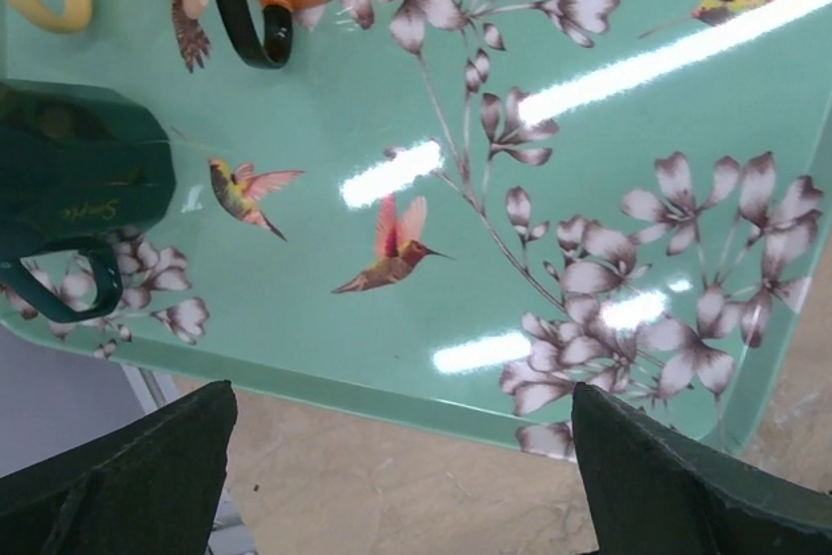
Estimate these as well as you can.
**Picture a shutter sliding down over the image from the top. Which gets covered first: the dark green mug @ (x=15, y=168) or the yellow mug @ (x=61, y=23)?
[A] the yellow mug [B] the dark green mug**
[A]

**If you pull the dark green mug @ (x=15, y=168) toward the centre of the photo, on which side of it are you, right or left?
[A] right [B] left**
[A]

